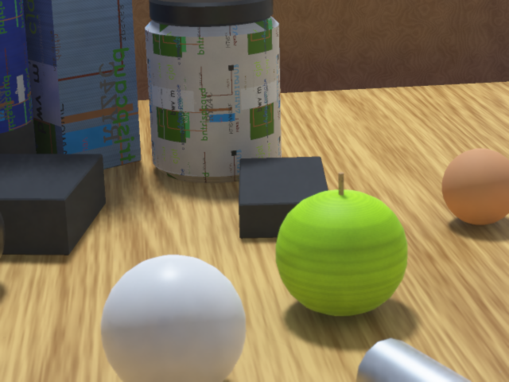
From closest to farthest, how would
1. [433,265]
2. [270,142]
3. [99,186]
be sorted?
[433,265], [99,186], [270,142]

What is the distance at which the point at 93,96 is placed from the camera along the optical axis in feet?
2.397

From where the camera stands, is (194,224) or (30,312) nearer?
(30,312)

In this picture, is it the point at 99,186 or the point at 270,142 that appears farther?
the point at 270,142

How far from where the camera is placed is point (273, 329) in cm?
49.7

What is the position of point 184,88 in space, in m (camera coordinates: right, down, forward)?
(-0.043, -0.064, 0.692)

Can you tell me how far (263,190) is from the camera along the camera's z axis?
627 millimetres

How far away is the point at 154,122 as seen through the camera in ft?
2.360

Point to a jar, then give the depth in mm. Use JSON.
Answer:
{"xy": [212, 87], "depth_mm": 688}

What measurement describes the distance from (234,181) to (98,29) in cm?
13.3

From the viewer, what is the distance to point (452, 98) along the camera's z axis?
926mm

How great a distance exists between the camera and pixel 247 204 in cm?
60.5

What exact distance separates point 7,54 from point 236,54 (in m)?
0.141

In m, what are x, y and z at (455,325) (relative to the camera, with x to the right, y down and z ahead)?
(0.090, 0.060, 0.496)

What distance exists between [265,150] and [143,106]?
0.238m

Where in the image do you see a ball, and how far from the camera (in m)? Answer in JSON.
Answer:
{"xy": [477, 186], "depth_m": 0.599}

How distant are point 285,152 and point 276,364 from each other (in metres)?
0.331

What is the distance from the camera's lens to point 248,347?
480 millimetres

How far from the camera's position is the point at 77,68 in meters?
0.718
